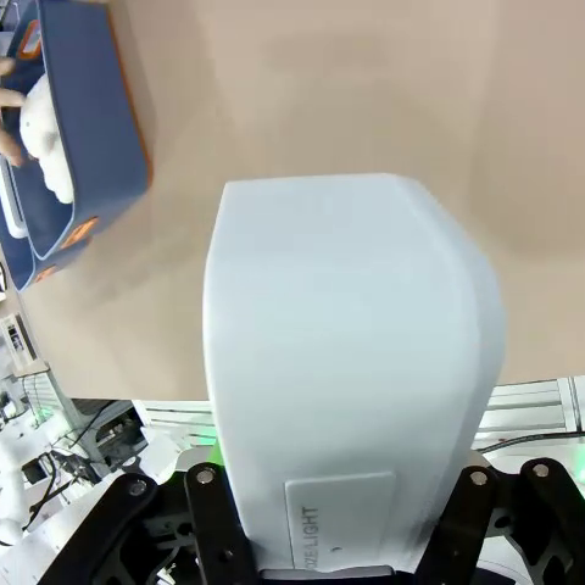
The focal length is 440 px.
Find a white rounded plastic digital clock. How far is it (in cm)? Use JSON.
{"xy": [346, 354], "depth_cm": 6.2}
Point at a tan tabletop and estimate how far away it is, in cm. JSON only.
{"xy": [450, 146], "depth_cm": 25.5}
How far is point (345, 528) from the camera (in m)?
0.083
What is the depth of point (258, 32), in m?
0.292
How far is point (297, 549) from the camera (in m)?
0.085
